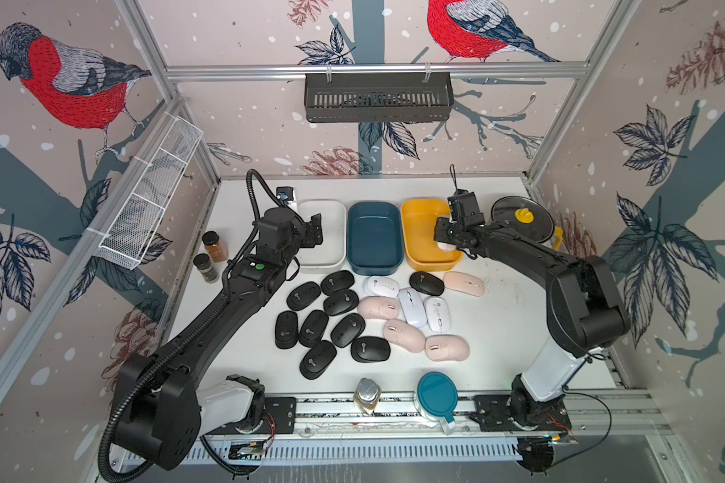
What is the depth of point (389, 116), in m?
1.064
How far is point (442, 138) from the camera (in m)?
1.169
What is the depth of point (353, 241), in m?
1.042
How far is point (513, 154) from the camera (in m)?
1.214
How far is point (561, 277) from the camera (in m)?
0.491
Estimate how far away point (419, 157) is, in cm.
123.2
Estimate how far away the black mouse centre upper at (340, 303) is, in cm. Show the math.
Opposite edges: (323, 303), (358, 303)
Real size ≈ 9.5 cm
Apparent size = 358 − 323 = 35 px
Focal length ≈ 330 px
Distance from the camera = focal length × real size / apparent size = 330 × 9.5 / 35 = 89.6 cm
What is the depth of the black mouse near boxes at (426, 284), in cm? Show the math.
Opposite edges: (408, 276), (444, 291)
Real size ≈ 10.6 cm
Apparent size = √((444 − 408)² + (291 − 276)²) = 39 px
Distance from the camera = focal length × real size / apparent size = 330 × 10.6 / 39 = 89.7 cm
